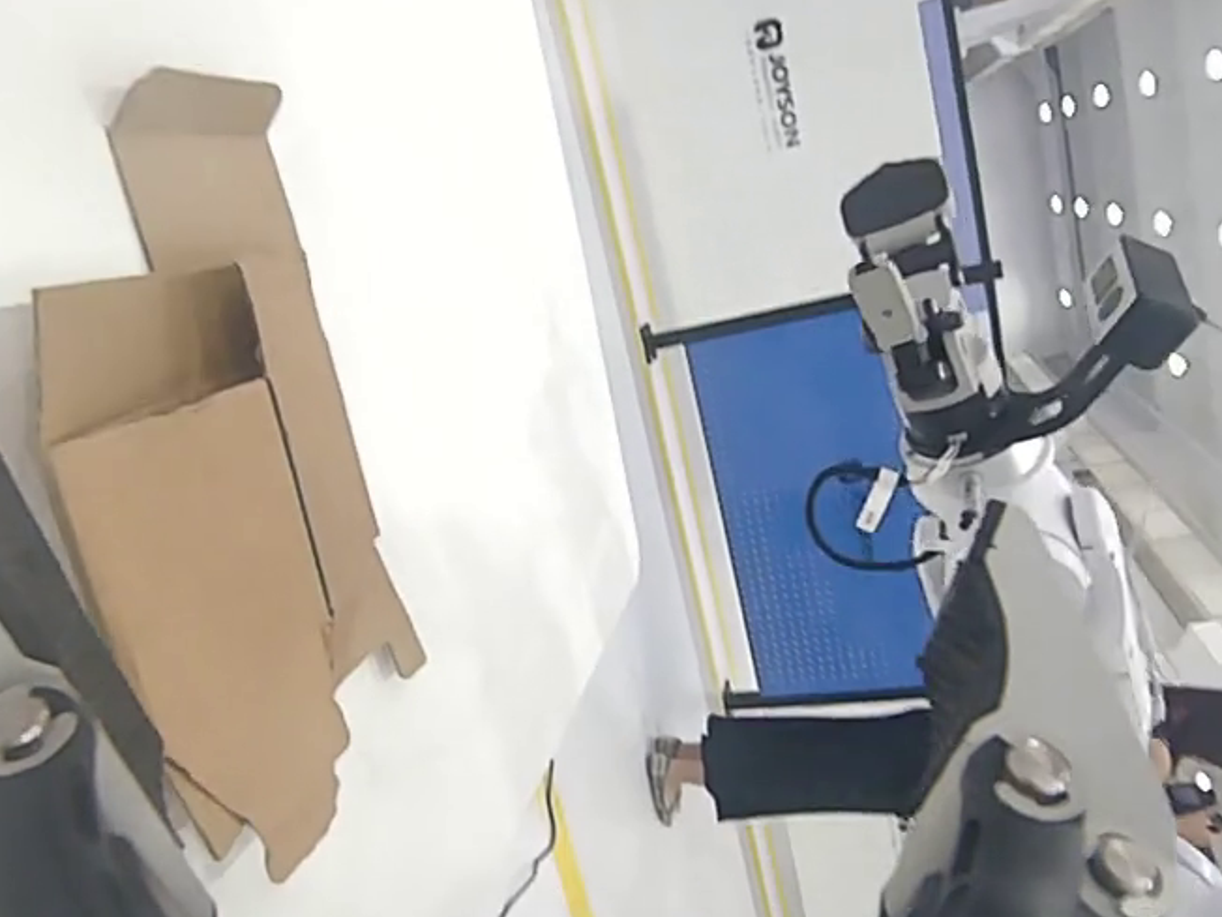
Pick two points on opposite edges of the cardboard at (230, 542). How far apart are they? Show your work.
Physical span ≈ 22.7 cm
Edges: (120, 111), (309, 851)
Span in pixels = sqrt((309 - 120)^2 + (851 - 111)^2) = 764 px
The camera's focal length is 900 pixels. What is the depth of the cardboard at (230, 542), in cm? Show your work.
Depth = focal length * physical span / span in pixels = 900 * 22.7 / 764 = 26.7 cm
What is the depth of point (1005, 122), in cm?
631.5
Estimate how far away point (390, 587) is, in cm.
36.8
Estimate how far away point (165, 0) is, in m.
0.285
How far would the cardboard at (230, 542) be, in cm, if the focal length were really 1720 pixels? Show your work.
Depth = focal length * physical span / span in pixels = 1720 * 22.7 / 764 = 51.1 cm
